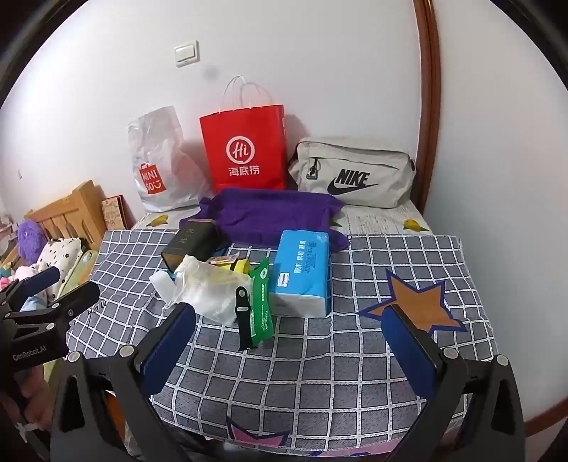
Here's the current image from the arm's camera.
Operator: If the image were rotated by two quarter turns, would the Miniso plastic bag at column 168, row 178 sit on the right or left?
Robot: Right.
Operator: If a function returns true when its first argument is nearer the camera, does `check(the blue tissue pack, the grey Nike pouch)` return true?
Robot: Yes.
Operator: If a point cloud filter discards everything beyond a cutoff distance, which of the blue tissue pack or the grey Nike pouch could survive while the other is cut?
Robot: The blue tissue pack.
Operator: With pixel rows counted downward from the top edge, which has the larger row number, the blue tissue pack or the grey Nike pouch?
Robot: The blue tissue pack.
